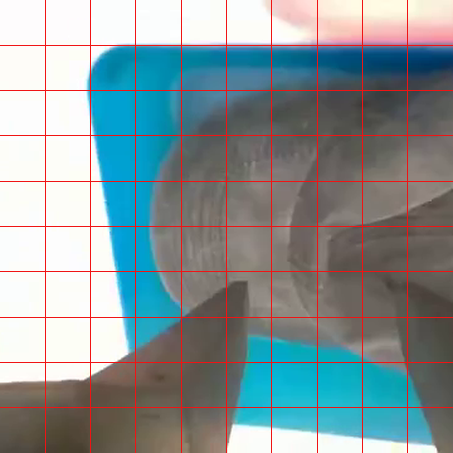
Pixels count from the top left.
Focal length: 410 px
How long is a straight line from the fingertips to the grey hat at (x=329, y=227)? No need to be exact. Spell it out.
Eighty-three millimetres.
